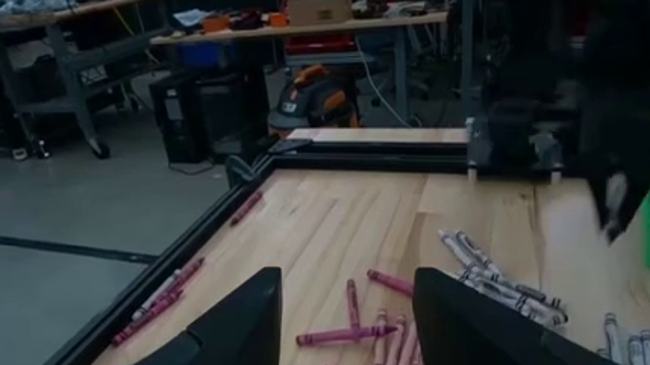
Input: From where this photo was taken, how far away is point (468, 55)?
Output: roughly 2607 millimeters
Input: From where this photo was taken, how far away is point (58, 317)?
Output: roughly 1896 millimeters
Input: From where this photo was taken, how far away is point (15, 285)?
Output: roughly 2139 millimeters
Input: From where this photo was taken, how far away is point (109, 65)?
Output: roughly 3762 millimeters
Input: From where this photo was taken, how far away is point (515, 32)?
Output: roughly 590 millimeters
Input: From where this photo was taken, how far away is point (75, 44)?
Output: roughly 3618 millimeters
